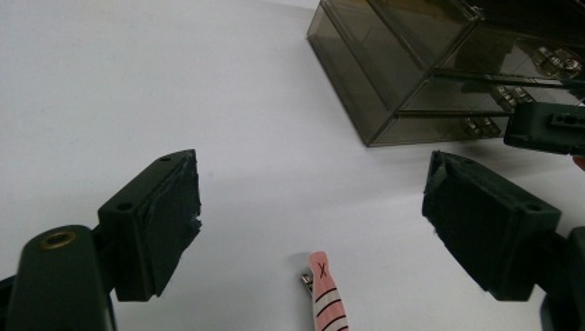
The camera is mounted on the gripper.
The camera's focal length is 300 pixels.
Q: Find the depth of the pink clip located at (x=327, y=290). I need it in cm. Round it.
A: 14 centimeters
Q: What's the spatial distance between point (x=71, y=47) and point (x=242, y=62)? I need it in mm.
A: 109 millimeters
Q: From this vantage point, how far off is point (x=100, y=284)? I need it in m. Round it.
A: 0.05 meters
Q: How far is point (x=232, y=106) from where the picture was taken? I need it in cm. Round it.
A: 20 centimeters
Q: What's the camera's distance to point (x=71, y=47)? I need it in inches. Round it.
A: 7 inches
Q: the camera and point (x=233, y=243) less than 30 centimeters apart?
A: yes
